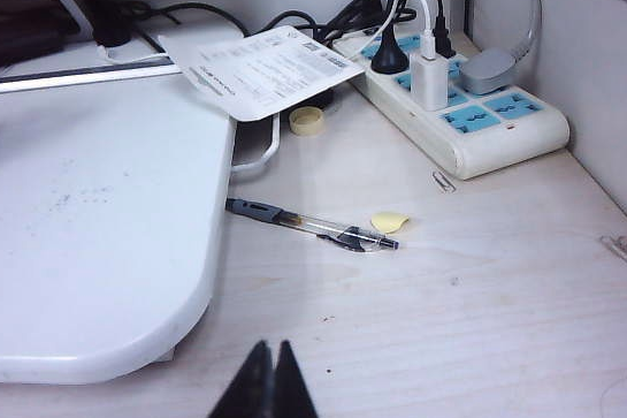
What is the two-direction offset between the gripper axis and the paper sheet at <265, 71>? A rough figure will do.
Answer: It's 49mm left and 101mm down in the gripper's frame.
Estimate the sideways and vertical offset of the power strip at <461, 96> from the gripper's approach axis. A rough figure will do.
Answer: Move the gripper 116mm right and 107mm down.
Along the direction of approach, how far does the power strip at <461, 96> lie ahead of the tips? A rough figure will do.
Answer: It's 328mm.
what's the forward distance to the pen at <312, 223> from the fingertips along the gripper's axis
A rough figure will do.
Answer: Approximately 220mm.
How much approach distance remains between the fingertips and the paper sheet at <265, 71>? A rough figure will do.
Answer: Approx. 359mm.
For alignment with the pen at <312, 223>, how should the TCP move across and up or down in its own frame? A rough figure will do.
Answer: To line the gripper up with the pen at <312, 223> in its own frame, it should move 3mm left and 154mm down.
